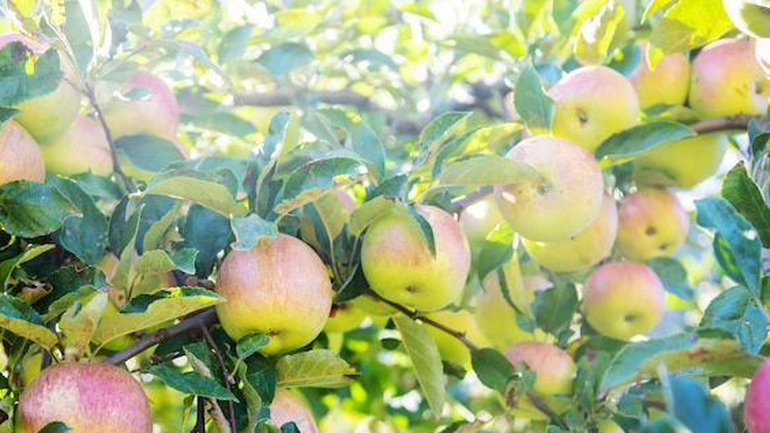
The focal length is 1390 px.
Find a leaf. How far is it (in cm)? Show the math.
Pixel: (423, 360)
Endpoints: (404, 315), (440, 415)
Apparent size = √((440 - 404)² + (415 - 315)²) = 106 px
Real size ≈ 7.0 cm
Distance from the camera = focal length × real size / apparent size = 1390 × 7.0 / 106 = 91.8 cm
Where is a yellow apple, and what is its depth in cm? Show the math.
Pixel: (552, 189)
Endpoints: (522, 236), (579, 146)
Apparent size = √((579 - 522)² + (236 - 146)²) = 107 px
Real size ≈ 7.0 cm
Distance from the camera = focal length × real size / apparent size = 1390 × 7.0 / 107 = 90.9 cm
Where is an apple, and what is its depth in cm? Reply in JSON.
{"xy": [87, 418], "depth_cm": 74.3}
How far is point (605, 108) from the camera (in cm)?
94.6
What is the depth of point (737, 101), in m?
0.99
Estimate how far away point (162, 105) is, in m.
0.95
